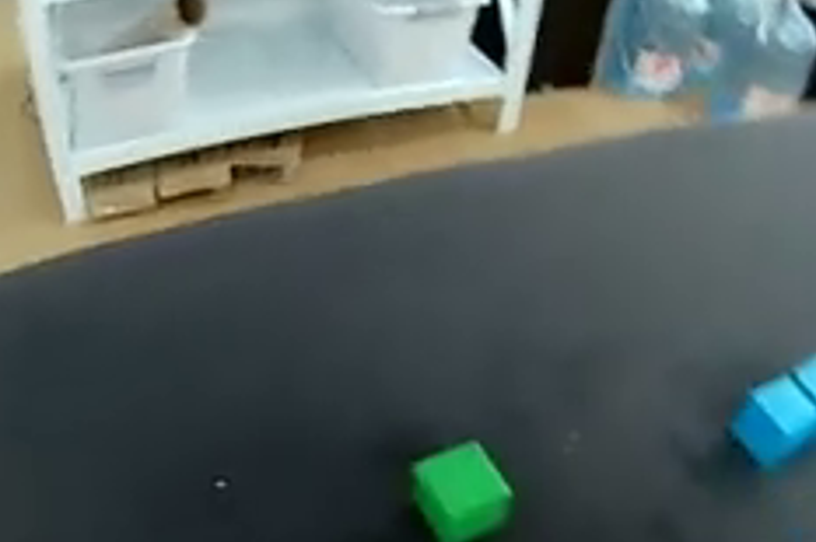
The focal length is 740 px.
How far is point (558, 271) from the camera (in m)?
0.453
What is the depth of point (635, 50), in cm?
207.3
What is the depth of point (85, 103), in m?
1.318
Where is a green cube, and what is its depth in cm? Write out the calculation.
Pixel: (460, 491)
Opposite edges: (441, 451), (482, 533)
Size in the image = √((482 - 441)² + (533 - 451)²) = 92 px
True size ≈ 3.9 cm
Distance from the camera = focal length · true size / size in the image = 740 · 3.9 / 92 = 31.4 cm
